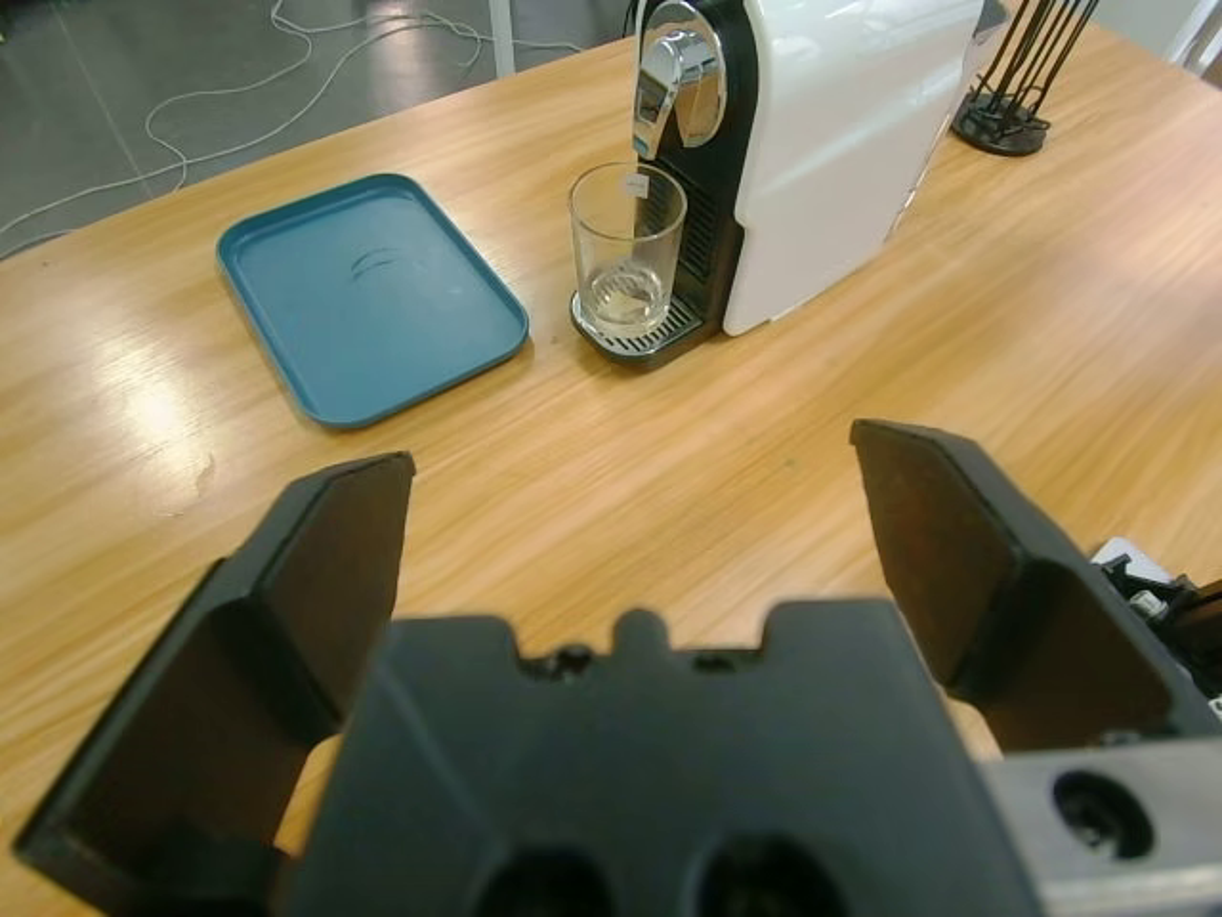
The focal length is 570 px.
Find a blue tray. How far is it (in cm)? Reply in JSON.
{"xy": [375, 306], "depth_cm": 43.1}
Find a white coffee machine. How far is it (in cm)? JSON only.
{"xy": [795, 115], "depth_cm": 29.3}
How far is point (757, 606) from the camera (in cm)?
33.8
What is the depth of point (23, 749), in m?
0.28
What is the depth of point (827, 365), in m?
0.43
